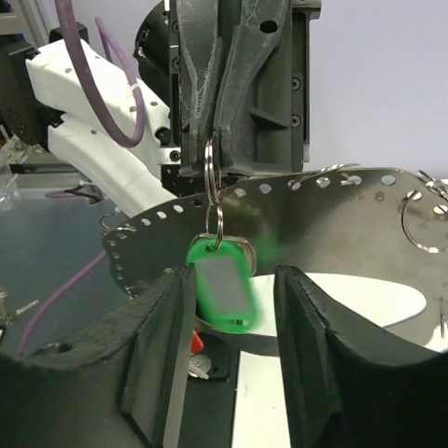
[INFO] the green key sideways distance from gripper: left by 0.004 m
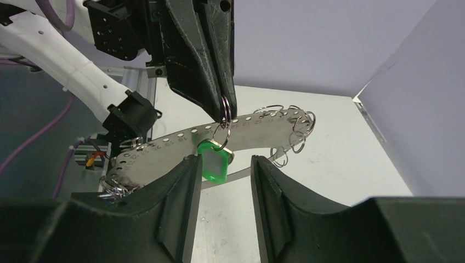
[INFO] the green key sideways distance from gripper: left by 0.006 m
